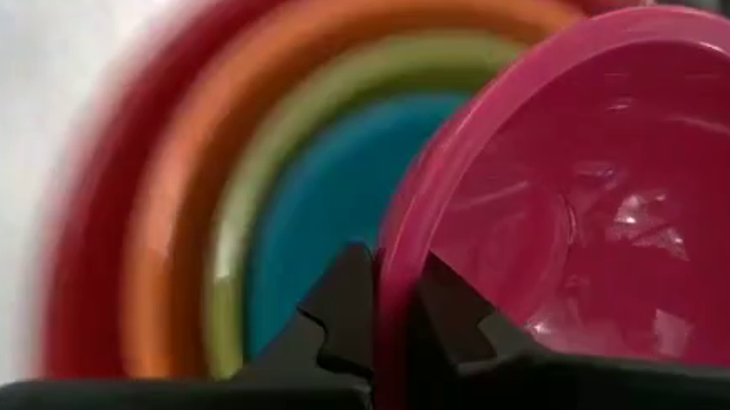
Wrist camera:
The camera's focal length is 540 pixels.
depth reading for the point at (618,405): 3.7 cm
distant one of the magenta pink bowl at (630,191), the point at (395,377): the magenta pink bowl at (630,191)
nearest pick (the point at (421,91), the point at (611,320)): the point at (611,320)
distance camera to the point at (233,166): 18.5 cm
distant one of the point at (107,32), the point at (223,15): the point at (107,32)
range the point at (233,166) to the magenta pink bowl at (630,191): 12.1 cm
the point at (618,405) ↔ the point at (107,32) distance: 28.5 cm
